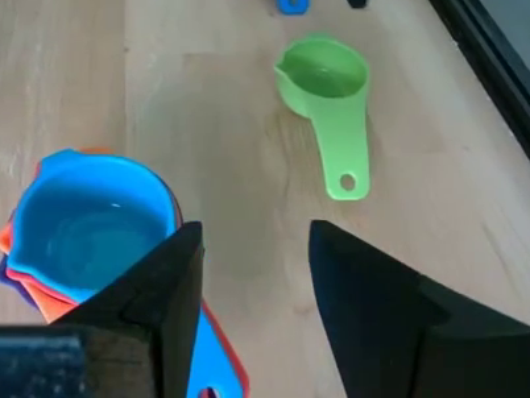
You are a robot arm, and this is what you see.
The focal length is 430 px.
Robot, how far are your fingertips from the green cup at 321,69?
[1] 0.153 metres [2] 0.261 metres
2
